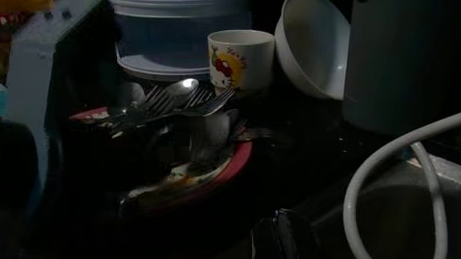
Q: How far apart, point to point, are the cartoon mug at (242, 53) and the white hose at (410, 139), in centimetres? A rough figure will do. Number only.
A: 22
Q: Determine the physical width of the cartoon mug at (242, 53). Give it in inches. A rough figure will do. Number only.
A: 3
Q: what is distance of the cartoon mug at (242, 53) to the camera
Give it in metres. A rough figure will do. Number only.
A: 0.44
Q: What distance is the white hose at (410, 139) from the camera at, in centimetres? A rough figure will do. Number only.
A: 33
